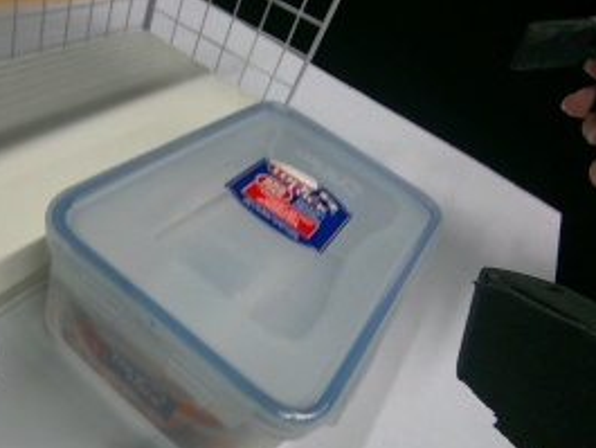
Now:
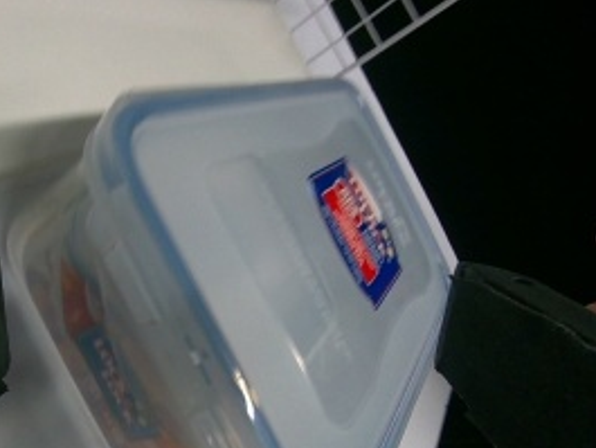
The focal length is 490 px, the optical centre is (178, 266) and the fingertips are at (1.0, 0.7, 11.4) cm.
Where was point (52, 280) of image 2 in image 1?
[75, 330]
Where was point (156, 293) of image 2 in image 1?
[109, 299]
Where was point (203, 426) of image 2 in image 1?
[174, 372]
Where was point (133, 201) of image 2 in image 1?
[75, 251]
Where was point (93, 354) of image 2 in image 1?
[116, 367]
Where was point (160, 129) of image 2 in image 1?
[89, 204]
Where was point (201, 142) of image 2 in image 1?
[127, 196]
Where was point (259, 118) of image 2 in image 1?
[177, 161]
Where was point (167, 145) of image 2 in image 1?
[98, 211]
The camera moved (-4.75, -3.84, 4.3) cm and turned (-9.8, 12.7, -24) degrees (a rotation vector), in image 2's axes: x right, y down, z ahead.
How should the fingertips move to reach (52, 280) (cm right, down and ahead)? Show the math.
Match in image 1: (75, 330)
Lens distortion: small
With the camera's turn undone = (75, 330) rotated by (9.8, -12.7, 24) degrees = (-44, 175)
Parallax in y = 175 - 280 = -105 px
Pixels from centre = 175 - 266 = -91 px
Depth = (focal length * move down - pixels from centre * move ahead) / parallax = (490 * (-3.84) - (-91) * 4.3) / (-105) = (-1881.6 - (-391.3)) / (-105) = -1490.3 / (-105) = 14.2 cm
Right of the camera = (x - centre x) * depth / focal length = (52 - 178) * 14.2 / 490 = -3.7 cm
Down from the camera = (y - centre y) * depth / focal length = (280 - 266) * 14.2 / 490 = 0.4 cm
Offset = (right, down, depth) - fingertips = (-3.7, 0.4, 14.2) - (1.0, 0.7, 11.4) = (-4.7, -0.3, 2.8) cm
Between the fingers? no
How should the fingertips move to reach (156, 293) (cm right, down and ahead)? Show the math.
Match in image 1: (109, 299)
Lens distortion: small
With the camera's turn undone = (109, 299) rotated by (9.8, -12.7, 24) degrees = (5, 160)
Parallax in x = 5 - 156 = -151 px
Pixels from centre = 5 - 178 = -173 px
Depth = (focal length * move right - pixels from centre * move ahead) / parallax = (490 * (-4.75) - (-173) * 4.3) / (-151) = (-2327.5 - (-743.9)) / (-151) = -1583.6 / (-151) = 10.5 cm
Right of the camera = (x - centre x) * depth / focal length = (156 - 178) * 10.5 / 490 = -0.5 cm
Down from the camera = (y - centre y) * depth / focal length = (293 - 266) * 10.5 / 490 = 0.6 cm
Offset = (right, down, depth) - fingertips = (-0.5, 0.6, 10.5) - (1.0, 0.7, 11.4) = (-1.5, -0.1, -0.9) cm
Between the fingers? yes
